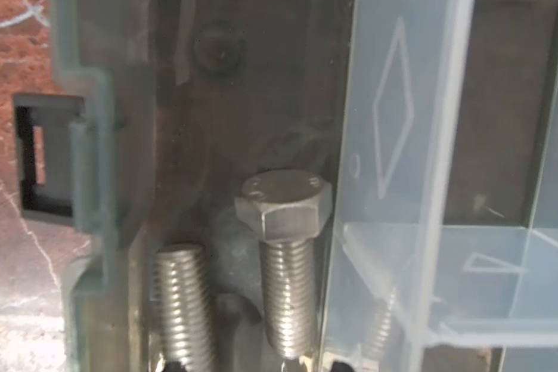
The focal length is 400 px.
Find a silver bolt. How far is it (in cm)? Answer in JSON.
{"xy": [285, 201], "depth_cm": 10.2}
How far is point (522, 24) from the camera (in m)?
0.121
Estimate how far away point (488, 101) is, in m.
0.125
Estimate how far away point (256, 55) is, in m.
0.116
